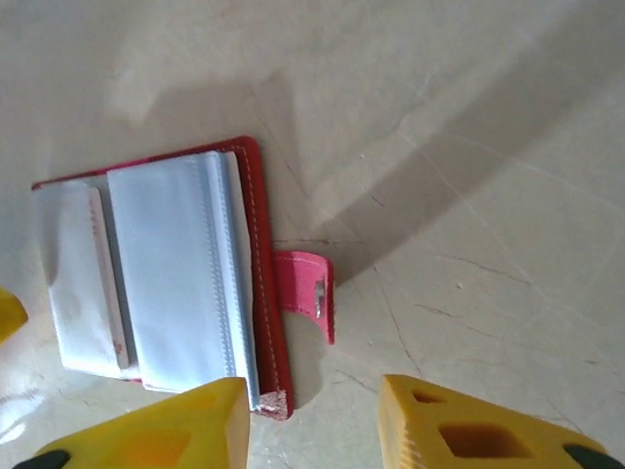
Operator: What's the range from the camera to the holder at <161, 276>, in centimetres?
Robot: About 18.5 cm from the camera.
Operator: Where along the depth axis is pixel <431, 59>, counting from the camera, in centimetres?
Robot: It's 12.4 cm away.
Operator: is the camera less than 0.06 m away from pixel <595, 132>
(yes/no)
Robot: no
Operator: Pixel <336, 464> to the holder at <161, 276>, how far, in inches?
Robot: Roughly 3.9 in in a straight line.
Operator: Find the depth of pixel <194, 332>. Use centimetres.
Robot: Approximately 17.8 cm.
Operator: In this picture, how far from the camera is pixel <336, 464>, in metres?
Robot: The depth is 0.163 m.
